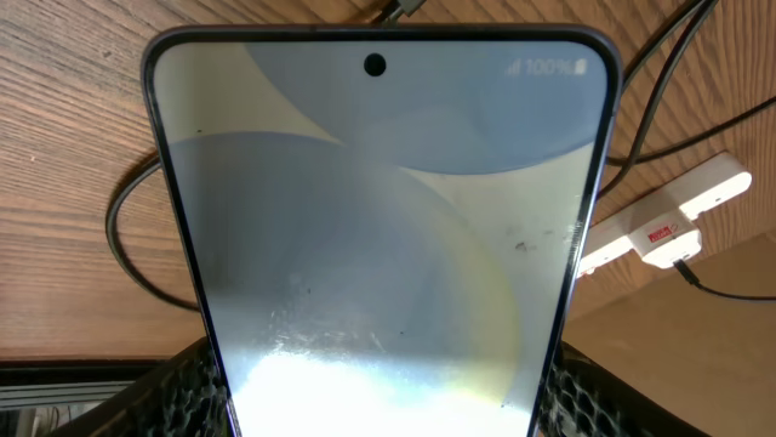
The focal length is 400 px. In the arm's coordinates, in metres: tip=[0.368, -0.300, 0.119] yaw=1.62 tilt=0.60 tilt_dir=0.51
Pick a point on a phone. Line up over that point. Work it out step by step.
Phone: at (381, 153)
Going straight down, the gripper lands at: (385, 358)
Gap right in the picture ≈ 0.005 m
Gap up in the picture ≈ 0.049 m
Picture right, in the arm's axes = (cos(yaw), sin(yaw)) = (cos(1.62), sin(1.62)) = (-0.049, 0.999)
Picture up, in the arm's axes = (-sin(yaw), cos(yaw)) = (-0.999, -0.049)
Move = gap right × picture right + gap up × picture up = 0.005 × (-0.049, 0.999) + 0.049 × (-0.999, -0.049) = (-0.049, 0.003) m
Goal = tip + move = (0.368, -0.300) + (-0.049, 0.003) = (0.319, -0.297) m
Length of the move = √((-0.049)² + 0.003²) = 0.049 m
Lined up before the move (within 0.02 m)? 0.049 ≥ 0.02, so no
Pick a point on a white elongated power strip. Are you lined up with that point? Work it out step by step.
White elongated power strip: at (718, 180)
Going straight down, the gripper lands at: (385, 358)
Gap right in the picture ≈ 0.326 m
Gap up in the picture ≈ -0.162 m (as if seen from straight overhead; perspective puts the point's pixel above the landing spot)
Picture right, in the arm's axes = (cos(yaw), sin(yaw)) = (cos(1.62), sin(1.62)) = (-0.049, 0.999)
Picture up, in the arm's axes = (-sin(yaw), cos(yaw)) = (-0.999, -0.049)
Move = gap right × picture right + gap up × picture up = 0.326 × (-0.049, 0.999) + (-0.162) × (-0.999, -0.049) = (0.146, 0.334) m
Goal = tip + move = (0.368, -0.300) + (0.146, 0.334) = (0.514, 0.034) m
Length of the move = √(0.146² + 0.334²) = 0.365 m
Lined up (within 0.02 m)? 0.365 ≥ 0.02, so no
